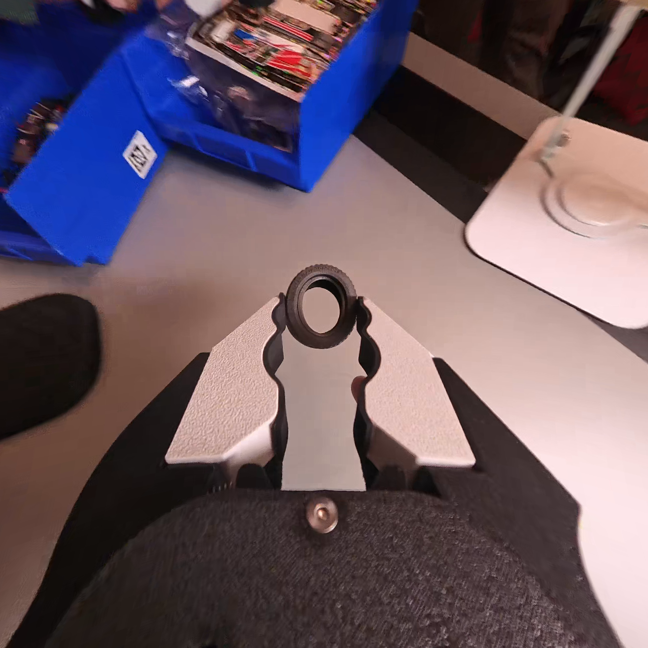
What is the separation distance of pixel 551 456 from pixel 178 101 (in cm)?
51.5

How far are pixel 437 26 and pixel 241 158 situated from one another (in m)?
2.102

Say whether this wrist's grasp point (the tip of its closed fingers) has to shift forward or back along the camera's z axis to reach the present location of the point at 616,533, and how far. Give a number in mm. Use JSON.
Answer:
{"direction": "forward", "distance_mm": 34}

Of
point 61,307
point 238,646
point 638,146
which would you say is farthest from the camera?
point 638,146

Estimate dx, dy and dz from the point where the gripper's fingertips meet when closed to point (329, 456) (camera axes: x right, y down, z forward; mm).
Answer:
(5, 121, 66)

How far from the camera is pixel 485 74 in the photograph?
1.172 ft

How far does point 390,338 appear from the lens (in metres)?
0.102

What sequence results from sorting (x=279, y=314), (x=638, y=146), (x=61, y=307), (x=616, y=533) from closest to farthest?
(x=279, y=314) → (x=616, y=533) → (x=61, y=307) → (x=638, y=146)

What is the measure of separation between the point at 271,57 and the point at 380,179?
16.4 centimetres

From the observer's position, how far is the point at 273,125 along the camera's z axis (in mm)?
306

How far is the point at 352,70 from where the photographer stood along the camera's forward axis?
26.2cm

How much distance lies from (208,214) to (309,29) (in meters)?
0.219

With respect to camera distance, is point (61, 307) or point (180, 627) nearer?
point (180, 627)

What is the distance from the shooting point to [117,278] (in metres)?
0.298

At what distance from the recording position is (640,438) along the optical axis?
204mm

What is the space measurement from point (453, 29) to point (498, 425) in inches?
91.07

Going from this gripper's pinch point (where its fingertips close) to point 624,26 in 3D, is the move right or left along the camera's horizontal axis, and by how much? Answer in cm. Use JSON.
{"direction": "right", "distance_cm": 20.1}

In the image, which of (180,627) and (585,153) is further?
(585,153)

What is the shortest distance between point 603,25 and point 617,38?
222.9cm

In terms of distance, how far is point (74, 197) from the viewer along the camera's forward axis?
0.829 ft

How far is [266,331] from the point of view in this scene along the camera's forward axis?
105 millimetres

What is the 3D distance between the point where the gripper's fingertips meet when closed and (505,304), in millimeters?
192

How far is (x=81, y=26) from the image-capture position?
328 millimetres

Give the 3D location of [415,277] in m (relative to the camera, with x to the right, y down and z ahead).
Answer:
(0.089, -0.045, 0.266)

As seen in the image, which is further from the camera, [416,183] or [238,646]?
[416,183]

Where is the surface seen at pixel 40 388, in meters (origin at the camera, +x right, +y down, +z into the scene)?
(-0.252, 0.058, 0.242)

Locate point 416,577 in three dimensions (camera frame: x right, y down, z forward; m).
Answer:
(0.014, 0.040, 0.042)
